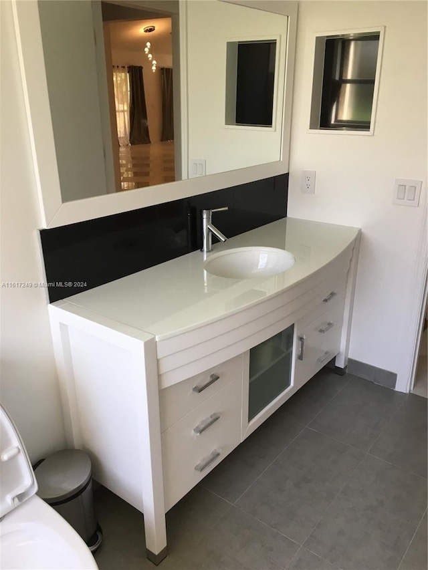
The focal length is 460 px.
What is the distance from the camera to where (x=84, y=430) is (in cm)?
164

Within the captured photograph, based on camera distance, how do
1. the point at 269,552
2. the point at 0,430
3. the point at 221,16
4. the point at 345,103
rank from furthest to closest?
the point at 345,103
the point at 221,16
the point at 269,552
the point at 0,430

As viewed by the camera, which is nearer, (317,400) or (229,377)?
(229,377)

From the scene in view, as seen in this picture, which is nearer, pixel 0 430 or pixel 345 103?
pixel 0 430

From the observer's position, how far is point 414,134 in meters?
2.05

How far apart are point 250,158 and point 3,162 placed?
1.24 meters

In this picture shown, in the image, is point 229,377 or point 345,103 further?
point 345,103

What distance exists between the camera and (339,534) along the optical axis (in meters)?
1.64

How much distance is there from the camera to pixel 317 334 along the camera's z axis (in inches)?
85.2

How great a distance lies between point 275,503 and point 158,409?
2.43 ft

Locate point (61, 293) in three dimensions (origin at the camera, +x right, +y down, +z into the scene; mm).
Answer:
(-502, 29, 1528)

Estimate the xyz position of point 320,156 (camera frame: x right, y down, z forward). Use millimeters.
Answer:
(538, -650, 2334)

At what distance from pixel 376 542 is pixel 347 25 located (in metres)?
2.11

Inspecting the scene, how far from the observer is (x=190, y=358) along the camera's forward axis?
1388mm

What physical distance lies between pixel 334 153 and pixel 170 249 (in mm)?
997

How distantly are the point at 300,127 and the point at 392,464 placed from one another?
1637mm

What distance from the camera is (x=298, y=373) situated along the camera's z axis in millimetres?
2068

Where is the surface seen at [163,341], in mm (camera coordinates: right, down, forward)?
(-142, 160, 1303)

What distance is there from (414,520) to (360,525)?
0.21 meters

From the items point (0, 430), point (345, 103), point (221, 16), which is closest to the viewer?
point (0, 430)

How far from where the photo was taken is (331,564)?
1538 mm

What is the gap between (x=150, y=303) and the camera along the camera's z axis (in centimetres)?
151

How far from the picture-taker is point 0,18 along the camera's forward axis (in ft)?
3.87
